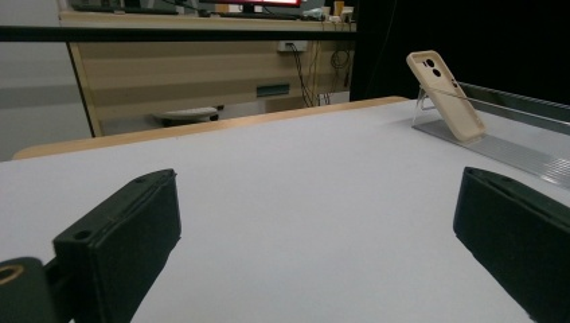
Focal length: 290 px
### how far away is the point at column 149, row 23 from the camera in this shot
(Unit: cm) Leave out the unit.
118.2

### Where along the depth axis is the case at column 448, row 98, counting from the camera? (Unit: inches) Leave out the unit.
18.2

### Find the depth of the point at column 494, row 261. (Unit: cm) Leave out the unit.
7.9

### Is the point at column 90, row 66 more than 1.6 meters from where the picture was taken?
no

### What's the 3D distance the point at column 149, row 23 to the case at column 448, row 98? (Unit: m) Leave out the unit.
1.180

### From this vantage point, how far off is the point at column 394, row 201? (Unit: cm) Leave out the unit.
30.2

